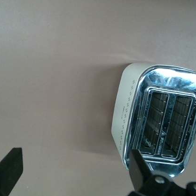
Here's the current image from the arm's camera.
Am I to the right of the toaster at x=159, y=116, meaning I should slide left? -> no
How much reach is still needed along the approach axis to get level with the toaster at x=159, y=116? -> 22.5 cm
